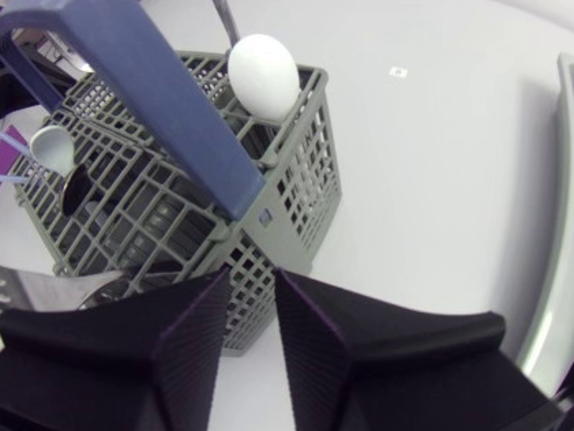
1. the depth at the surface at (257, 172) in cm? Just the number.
10.6
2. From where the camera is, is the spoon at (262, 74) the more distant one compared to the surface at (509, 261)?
Nope
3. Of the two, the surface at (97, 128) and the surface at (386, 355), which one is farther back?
surface at (97, 128)
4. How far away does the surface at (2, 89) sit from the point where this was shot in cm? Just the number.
17.5
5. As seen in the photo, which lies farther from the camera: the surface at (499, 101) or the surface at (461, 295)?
surface at (499, 101)
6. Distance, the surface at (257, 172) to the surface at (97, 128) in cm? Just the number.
12.5
